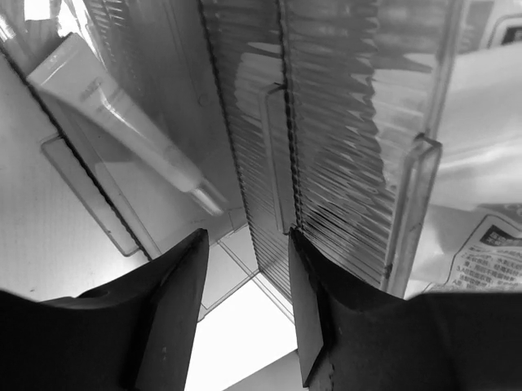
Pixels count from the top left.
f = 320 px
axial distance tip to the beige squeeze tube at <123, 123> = 4.5 cm.
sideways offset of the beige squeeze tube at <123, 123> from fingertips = Left 6.1 cm.
